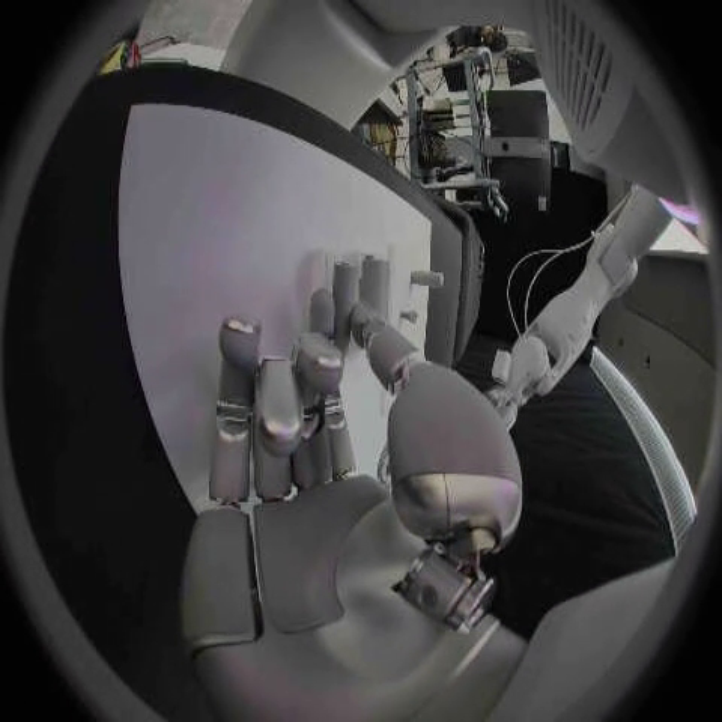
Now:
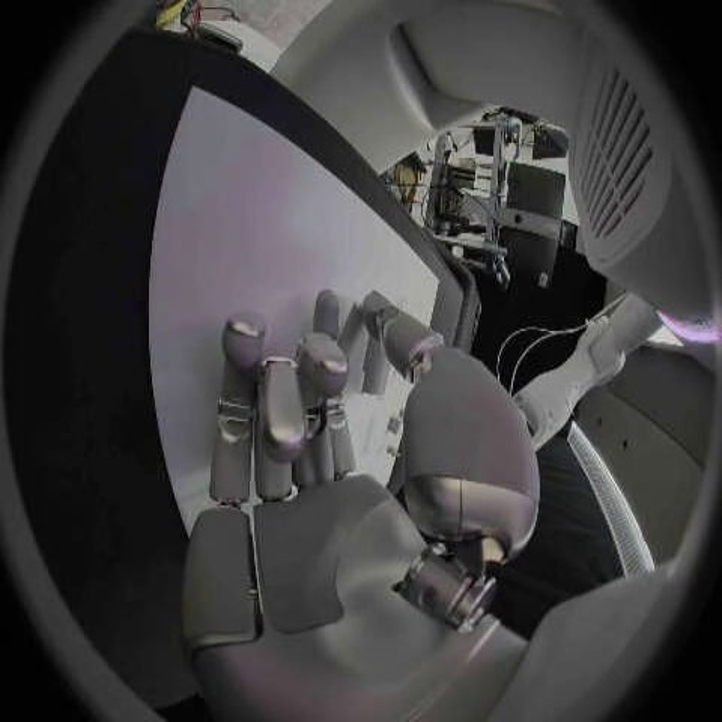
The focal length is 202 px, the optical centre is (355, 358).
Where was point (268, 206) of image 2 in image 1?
[233, 187]
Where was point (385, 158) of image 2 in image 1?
[350, 113]
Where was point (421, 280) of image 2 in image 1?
[417, 228]
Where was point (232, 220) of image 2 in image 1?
[199, 211]
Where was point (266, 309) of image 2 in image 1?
[251, 287]
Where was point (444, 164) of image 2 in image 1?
[419, 111]
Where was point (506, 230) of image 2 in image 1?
[495, 163]
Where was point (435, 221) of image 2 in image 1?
[421, 171]
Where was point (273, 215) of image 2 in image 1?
[239, 195]
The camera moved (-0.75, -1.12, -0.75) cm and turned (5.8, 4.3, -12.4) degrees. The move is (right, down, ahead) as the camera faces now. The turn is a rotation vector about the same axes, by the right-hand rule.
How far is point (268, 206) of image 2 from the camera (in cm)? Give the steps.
In image 1: (233, 187)
Lens distortion: too large to triangulate
Depth: about 9.1 cm
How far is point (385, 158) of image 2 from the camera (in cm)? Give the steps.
In image 1: (350, 113)
Lens distortion: too large to triangulate
Depth: about 23.6 cm
